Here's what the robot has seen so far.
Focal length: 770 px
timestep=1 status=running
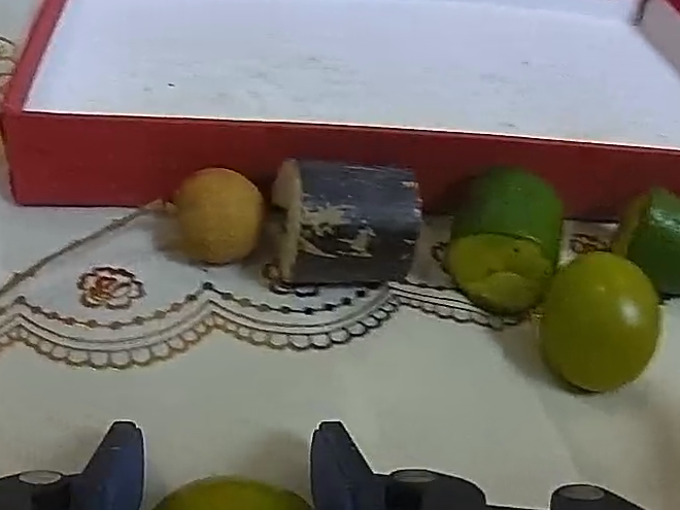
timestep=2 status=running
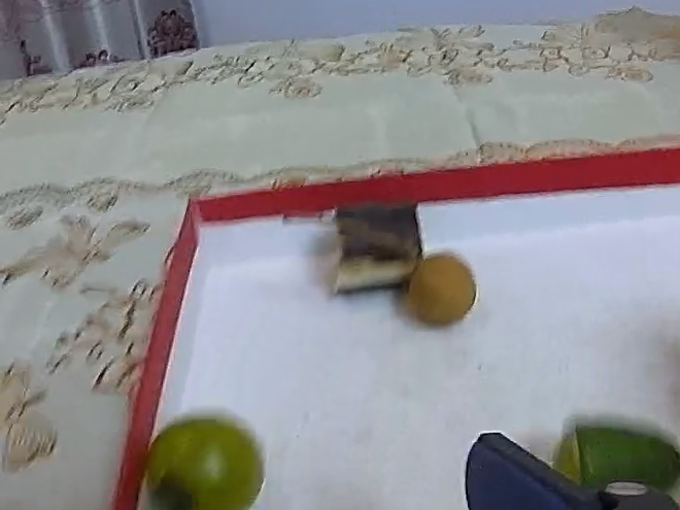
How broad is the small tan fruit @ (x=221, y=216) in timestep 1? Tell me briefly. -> Around 1.0 inches across.
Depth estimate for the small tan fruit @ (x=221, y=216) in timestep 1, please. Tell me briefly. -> Roughly 8.2 inches.
